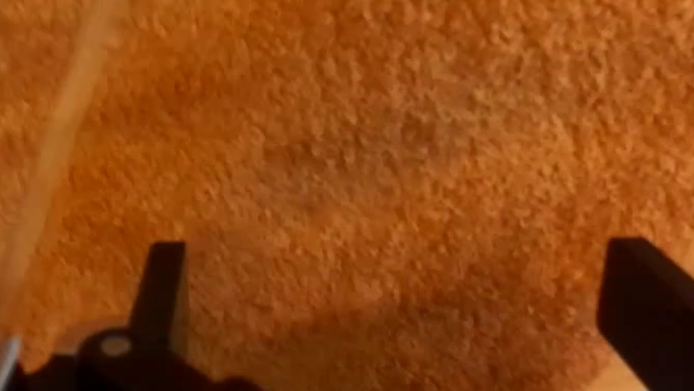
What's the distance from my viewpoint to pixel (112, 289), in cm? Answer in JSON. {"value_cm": 19}
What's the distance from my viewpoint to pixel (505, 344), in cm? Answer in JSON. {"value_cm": 21}
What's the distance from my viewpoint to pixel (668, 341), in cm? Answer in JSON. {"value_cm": 14}
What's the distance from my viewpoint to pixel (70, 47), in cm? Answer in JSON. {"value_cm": 17}
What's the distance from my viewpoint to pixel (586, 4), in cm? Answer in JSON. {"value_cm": 18}
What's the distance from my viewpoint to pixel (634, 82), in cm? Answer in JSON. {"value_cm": 19}
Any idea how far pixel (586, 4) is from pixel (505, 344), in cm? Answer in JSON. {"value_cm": 9}
